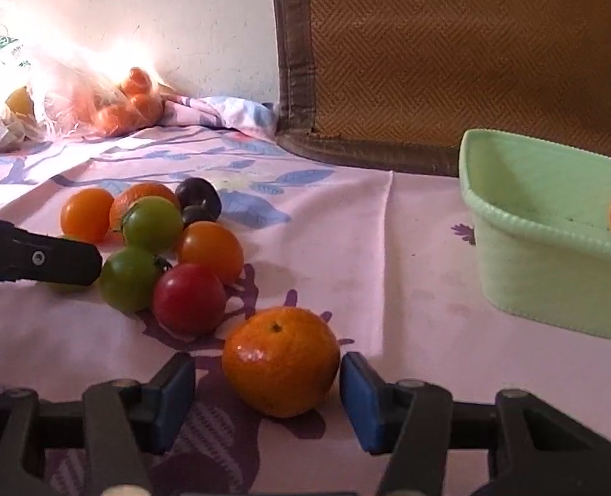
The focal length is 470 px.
Question: So how far away from us is the pale green tub located at 562,275 in this picture (centimetres)?
Answer: 18.2

Question: Depth check: is the loose orange located at 280,369 in front of the red tomato located at 188,299 from the camera's point of view?
Answer: Yes.

Question: I need the actual distance from the red tomato located at 188,299 to the pale green tub located at 562,275, not the on-screen one. (in centimetres)
Answer: 15.5

Question: How far does the camera sit from point 583,415 (centimetres)?
Answer: 15.6

Question: Is point 496,175 less than 70cm out from the lens?
Answer: Yes.

